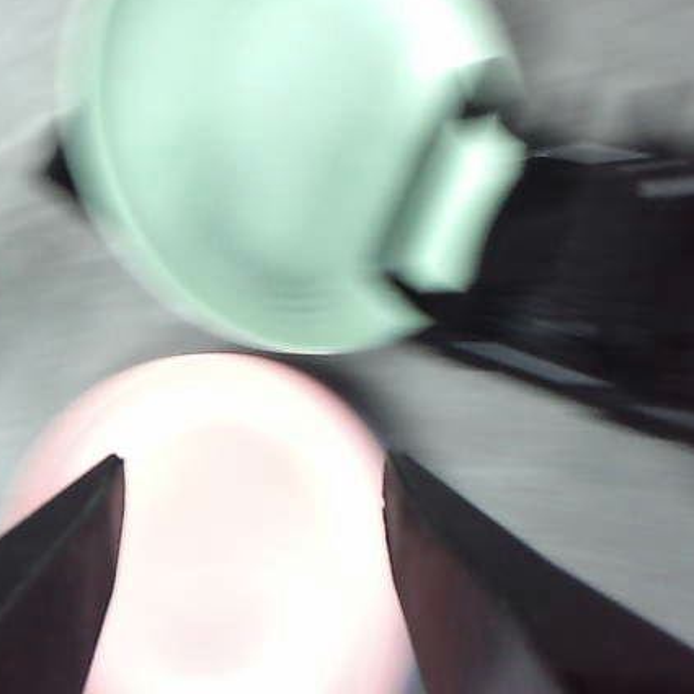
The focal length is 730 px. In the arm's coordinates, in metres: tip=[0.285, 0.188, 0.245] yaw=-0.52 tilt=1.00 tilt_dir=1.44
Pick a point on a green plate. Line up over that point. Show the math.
Green plate: at (286, 124)
Going straight down, the gripper lands at: (531, 618)
Gap right in the picture ≈ -0.052 m
Gap up in the picture ≈ 0.199 m
Picture right, in the arm's axes = (cos(yaw), sin(yaw)) = (cos(-0.52), sin(-0.52)) = (0.868, -0.497)
Picture up, in the arm's axes = (-sin(yaw), cos(yaw)) = (0.497, 0.868)
Move = gap right × picture right + gap up × picture up = -0.052 × (0.868, -0.497) + 0.199 × (0.497, 0.868) = (0.054, 0.199) m
Goal = tip + move = (0.285, 0.188) + (0.054, 0.199) = (0.339, 0.387) m
Length of the move = √(0.054² + 0.199²) = 0.206 m
Lined up already (within 0.02 m)? 0.206 ≥ 0.02, so no
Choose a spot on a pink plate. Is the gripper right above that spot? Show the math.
Pink plate: at (222, 516)
Going straight down, the gripper lands at: (531, 618)
Gap right in the picture ≈ -0.134 m
Gap up in the picture ≈ 0.050 m
Picture right, in the arm's axes = (cos(yaw), sin(yaw)) = (cos(-0.52), sin(-0.52)) = (0.868, -0.497)
Picture up, in the arm's axes = (-sin(yaw), cos(yaw)) = (0.497, 0.868)
Move = gap right × picture right + gap up × picture up = -0.134 × (0.868, -0.497) + 0.050 × (0.497, 0.868) = (-0.091, 0.110) m
Goal = tip + move = (0.285, 0.188) + (-0.091, 0.110) = (0.194, 0.298) m
Length of the move = √((-0.091)² + 0.110²) = 0.143 m
Lined up (within 0.02 m)? 0.143 ≥ 0.02, so no
